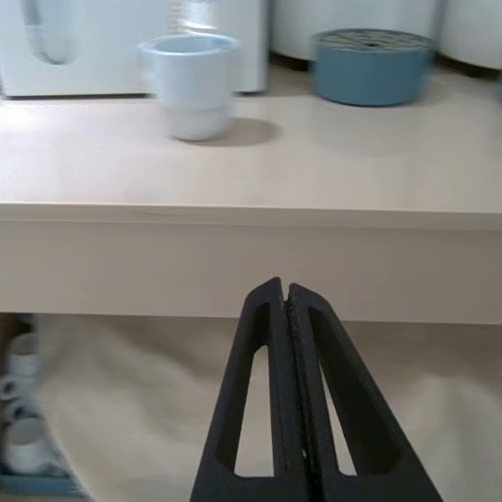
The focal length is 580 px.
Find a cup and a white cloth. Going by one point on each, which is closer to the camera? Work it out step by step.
Cup: at (188, 59), depth ≈ 45.9 cm
White cloth: at (485, 386), depth ≈ 67.1 cm
Depths: 45.9 < 67.1
Answer: cup
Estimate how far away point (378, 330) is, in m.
0.745
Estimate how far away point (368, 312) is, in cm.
46.5
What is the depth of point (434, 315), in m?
0.463
